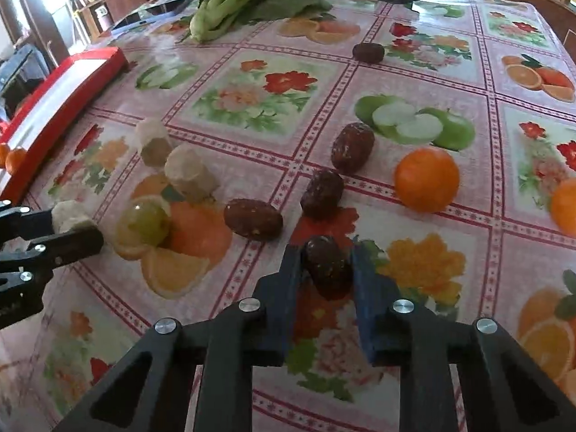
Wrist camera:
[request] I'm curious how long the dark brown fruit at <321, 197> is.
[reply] approximately 2.5 cm
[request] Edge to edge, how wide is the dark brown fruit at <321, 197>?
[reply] approximately 1.7 cm
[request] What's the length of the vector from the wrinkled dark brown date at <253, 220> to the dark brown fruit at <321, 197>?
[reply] approximately 3.4 cm
